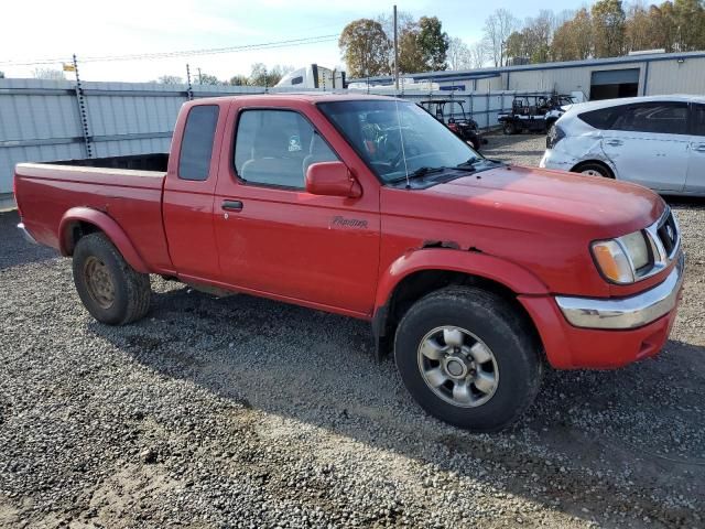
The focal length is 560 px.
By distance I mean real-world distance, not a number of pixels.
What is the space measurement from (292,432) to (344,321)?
1745 millimetres

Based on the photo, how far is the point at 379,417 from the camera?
3.47 m

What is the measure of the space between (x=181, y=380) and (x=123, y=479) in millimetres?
1098

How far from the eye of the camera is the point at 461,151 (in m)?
4.20

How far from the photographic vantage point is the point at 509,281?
2.88m

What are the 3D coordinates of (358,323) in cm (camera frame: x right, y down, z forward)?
(5, 52, 493)

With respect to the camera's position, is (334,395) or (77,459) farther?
(334,395)

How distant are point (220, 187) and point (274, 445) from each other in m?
1.81

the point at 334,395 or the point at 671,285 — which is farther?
the point at 334,395

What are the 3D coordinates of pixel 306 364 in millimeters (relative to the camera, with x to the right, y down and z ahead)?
(-344, 750, 4207)

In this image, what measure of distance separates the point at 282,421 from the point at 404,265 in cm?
125

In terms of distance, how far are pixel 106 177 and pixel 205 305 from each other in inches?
60.9

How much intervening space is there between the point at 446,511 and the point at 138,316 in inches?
135

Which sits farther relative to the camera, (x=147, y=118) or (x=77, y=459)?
(x=147, y=118)

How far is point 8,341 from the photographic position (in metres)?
4.82

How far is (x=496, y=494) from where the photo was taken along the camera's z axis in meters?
2.76

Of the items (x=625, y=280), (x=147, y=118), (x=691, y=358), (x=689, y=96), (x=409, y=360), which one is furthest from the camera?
(x=147, y=118)

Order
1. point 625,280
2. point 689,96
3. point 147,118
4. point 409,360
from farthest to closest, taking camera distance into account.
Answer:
point 147,118
point 689,96
point 409,360
point 625,280

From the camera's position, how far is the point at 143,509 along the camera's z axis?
108 inches

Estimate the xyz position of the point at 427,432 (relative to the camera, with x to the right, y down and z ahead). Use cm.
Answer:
(44, 99, 328)

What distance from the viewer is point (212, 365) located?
13.9ft

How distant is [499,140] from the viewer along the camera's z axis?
26.1 m

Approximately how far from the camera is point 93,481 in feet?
9.70
